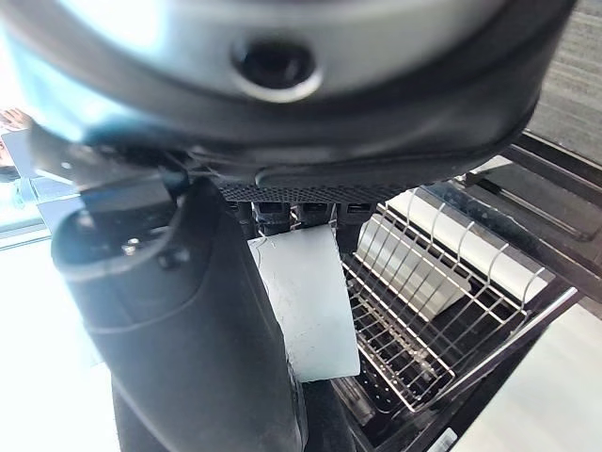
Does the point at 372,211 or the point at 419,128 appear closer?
the point at 419,128

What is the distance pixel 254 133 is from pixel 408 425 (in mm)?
449

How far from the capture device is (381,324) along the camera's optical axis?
49.8 cm

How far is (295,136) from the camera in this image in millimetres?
50

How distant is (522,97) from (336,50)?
36 millimetres

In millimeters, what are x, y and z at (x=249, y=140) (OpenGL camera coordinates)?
(-9, 17, -50)

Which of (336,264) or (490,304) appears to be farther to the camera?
(490,304)

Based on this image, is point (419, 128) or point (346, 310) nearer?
point (419, 128)

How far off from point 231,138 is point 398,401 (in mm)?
456

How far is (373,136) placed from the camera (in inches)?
2.00

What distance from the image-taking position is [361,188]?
0.242 ft

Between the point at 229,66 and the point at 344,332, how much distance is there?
96 millimetres

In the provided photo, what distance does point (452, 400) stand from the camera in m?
0.389

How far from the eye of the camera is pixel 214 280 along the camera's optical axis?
54mm

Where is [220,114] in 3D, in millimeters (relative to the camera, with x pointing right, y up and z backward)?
(-13, 20, -46)

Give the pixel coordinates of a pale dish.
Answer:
(442, 272)

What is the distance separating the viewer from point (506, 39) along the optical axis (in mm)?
41

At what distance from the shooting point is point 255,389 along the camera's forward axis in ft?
0.211
